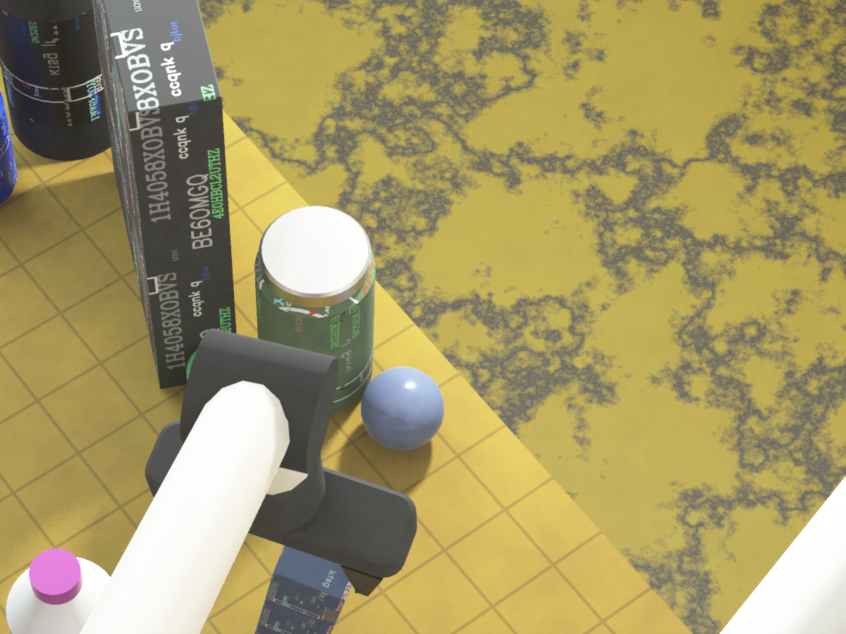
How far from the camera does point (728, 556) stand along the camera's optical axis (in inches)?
92.07

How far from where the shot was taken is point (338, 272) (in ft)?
4.843

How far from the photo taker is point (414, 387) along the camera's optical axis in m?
1.539

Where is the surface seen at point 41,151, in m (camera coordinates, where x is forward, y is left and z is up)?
(1.696, 0.278, 0.121)

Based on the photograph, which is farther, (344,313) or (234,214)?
(234,214)

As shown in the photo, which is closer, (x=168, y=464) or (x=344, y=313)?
(x=168, y=464)

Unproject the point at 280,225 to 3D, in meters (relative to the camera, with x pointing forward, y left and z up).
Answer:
(1.495, 0.091, 0.059)

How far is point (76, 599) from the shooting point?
1363mm

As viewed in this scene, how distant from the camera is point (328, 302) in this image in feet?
4.836

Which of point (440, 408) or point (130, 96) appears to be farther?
point (440, 408)

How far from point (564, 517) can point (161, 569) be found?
0.659m

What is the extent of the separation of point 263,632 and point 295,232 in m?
0.263

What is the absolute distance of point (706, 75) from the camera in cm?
267.8

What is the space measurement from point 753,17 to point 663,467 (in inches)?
24.48

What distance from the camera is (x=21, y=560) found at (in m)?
1.522

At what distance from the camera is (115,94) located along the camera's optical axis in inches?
57.18

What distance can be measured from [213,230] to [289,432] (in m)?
0.427
